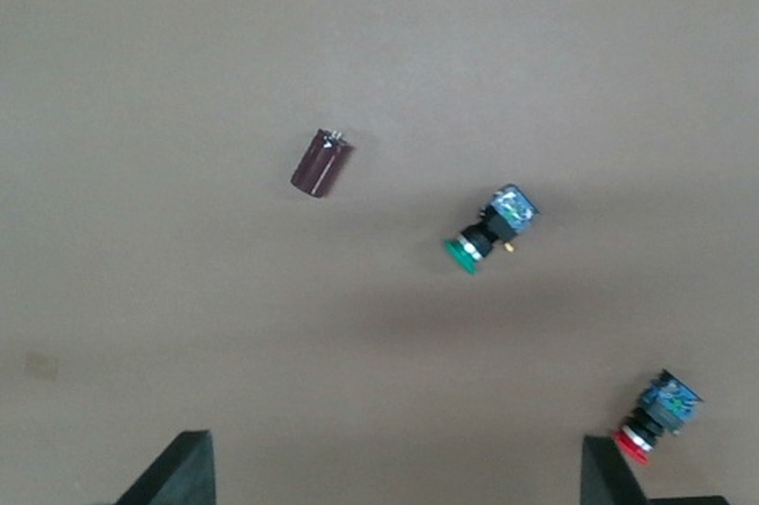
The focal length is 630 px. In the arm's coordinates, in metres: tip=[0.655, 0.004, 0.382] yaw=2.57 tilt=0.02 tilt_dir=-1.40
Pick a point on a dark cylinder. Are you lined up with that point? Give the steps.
Dark cylinder: at (327, 154)
Spot straight below the gripper: (433, 245)
Error right in the picture ≈ -0.085 m
Error up in the picture ≈ 0.080 m
Picture right, in the arm's axes = (cos(yaw), sin(yaw)) = (cos(2.57), sin(2.57)) = (-0.841, 0.541)
Picture up, in the arm's axes = (-sin(yaw), cos(yaw)) = (-0.541, -0.841)
Move = error right × picture right + error up × picture up = -0.085 × (-0.841, 0.541) + 0.080 × (-0.541, -0.841) = (0.028, -0.113) m
New position = tip + move = (0.655, 0.004) + (0.028, -0.113) = (0.683, -0.109) m
Length of the move = √(0.028² + (-0.113)²) = 0.116 m
Lined up (within 0.02 m)? 0.116 ≥ 0.02, so no
